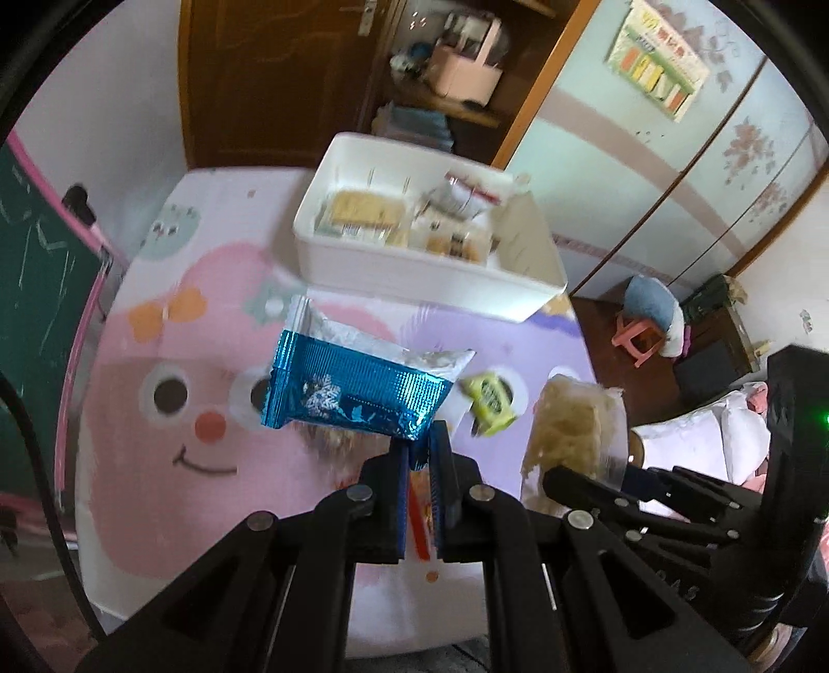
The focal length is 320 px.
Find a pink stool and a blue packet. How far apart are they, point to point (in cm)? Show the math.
Pink stool: at (643, 328), depth ≈ 133.7 cm
Blue packet: at (335, 375), depth ≈ 10.1 cm
Offset in the image plane ≈ 122.4 cm
Depth offset = 133.7 − 10.1 = 123.6 cm
Total distance = √(offset in the image plane² + depth offset²) = √(122.4² + 123.6²) = 174.0 cm
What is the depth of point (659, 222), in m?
1.046
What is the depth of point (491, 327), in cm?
39.8
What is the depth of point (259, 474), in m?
0.250
